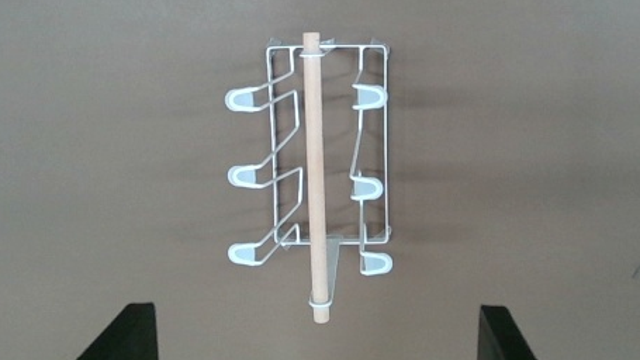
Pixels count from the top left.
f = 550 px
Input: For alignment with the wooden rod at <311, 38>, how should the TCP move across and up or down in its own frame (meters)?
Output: It's 0.022 meters left and 0.112 meters up.
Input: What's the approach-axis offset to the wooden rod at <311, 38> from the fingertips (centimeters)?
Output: Estimated 27.7 centimeters.
